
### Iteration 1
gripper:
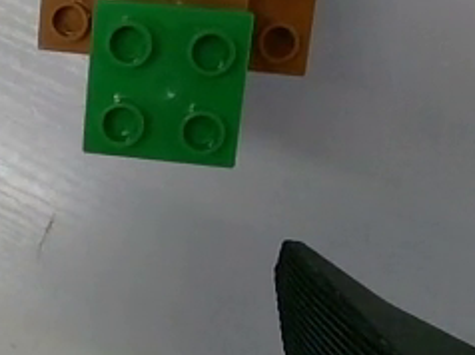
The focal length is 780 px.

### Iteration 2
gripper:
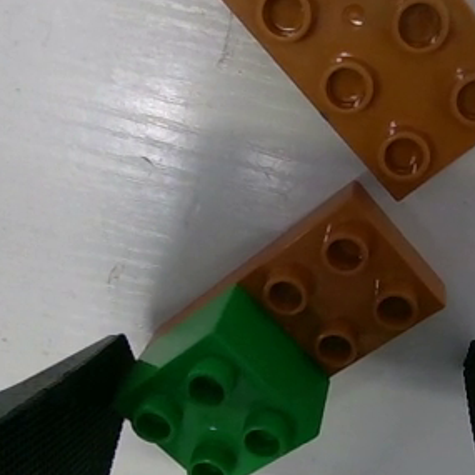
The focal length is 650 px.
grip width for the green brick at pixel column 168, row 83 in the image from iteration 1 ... 3 centimeters
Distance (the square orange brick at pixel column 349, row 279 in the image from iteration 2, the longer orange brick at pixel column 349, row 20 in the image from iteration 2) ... 5 centimeters
